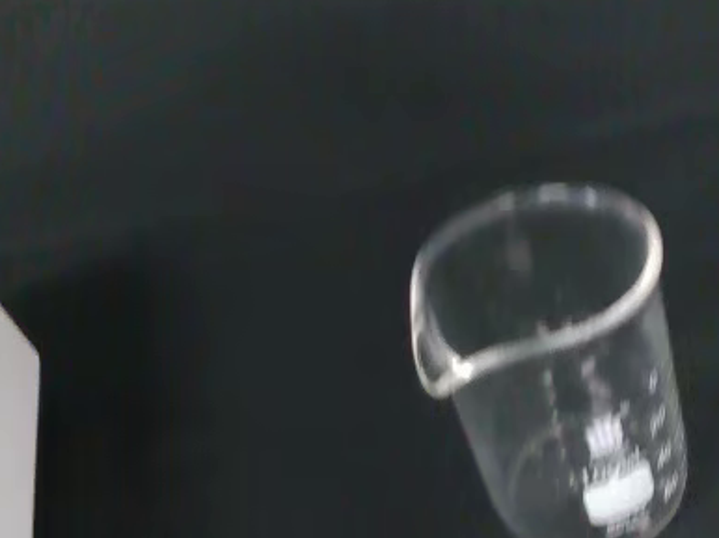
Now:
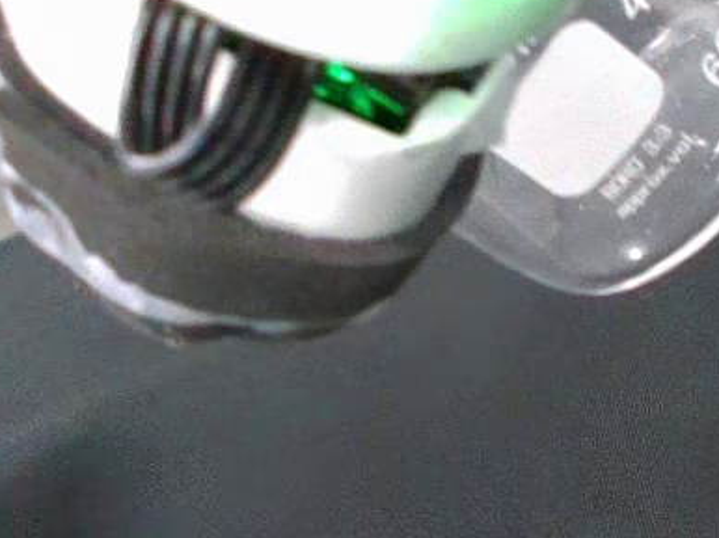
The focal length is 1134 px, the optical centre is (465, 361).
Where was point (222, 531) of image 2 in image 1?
[285, 413]
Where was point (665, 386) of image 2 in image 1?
hidden
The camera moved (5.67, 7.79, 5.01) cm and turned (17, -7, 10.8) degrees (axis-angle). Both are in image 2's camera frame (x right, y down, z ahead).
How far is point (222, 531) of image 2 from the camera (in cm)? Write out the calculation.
In image 1: (285, 413)
Lens distortion: small
With the camera's turn undone = (285, 413) rotated by (-17, 7, -10.8) degrees = (465, 783)
Parallax in y = 783 − 531 = 252 px
Pixels from centre = 783 − 361 = 422 px
Depth = (focal length × move down − pixels from centre × move ahead) / parallax = (1134 × 7.79 − 422 × 5.01) / 252 = (8833.86 − 2114.22) / 252 = 6719.64 / 252 = 26.7 cm
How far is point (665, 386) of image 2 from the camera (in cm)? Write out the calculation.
In image 1: hidden, so can't triangulate
Depth ≈ 22.7 cm
